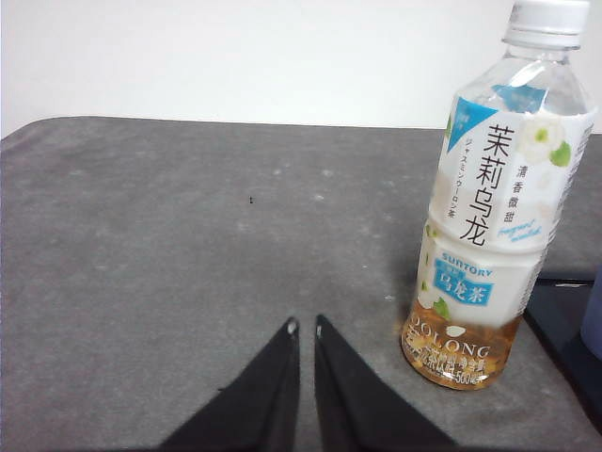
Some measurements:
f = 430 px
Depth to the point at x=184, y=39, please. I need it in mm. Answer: 637mm
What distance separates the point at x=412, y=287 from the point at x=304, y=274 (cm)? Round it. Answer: 9cm
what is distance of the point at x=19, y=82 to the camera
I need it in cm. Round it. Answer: 66cm
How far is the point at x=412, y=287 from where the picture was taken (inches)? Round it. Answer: 14in
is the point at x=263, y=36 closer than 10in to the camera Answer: No
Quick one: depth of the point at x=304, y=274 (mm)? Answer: 361mm
